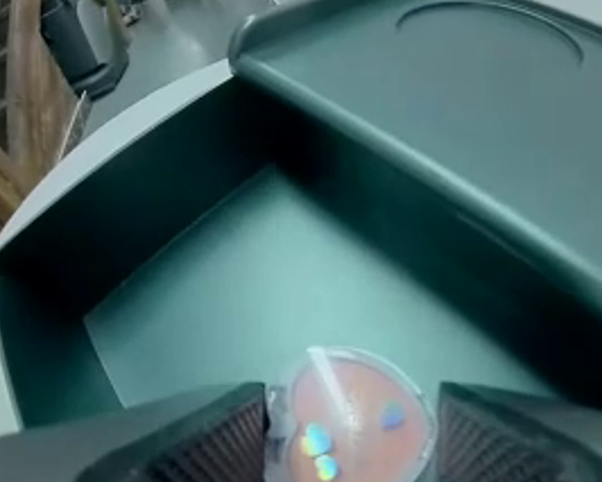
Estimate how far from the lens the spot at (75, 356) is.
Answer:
approx. 12.7 cm
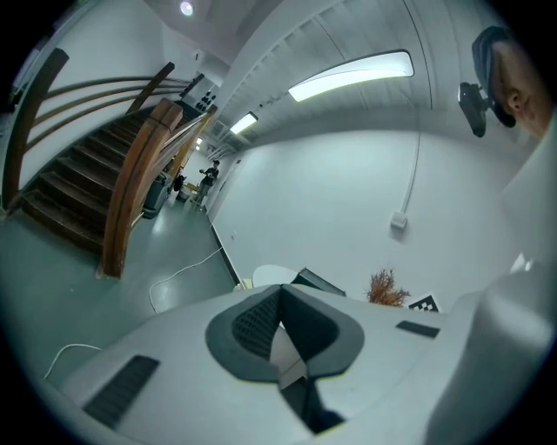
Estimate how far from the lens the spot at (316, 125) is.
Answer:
approx. 155.2 cm
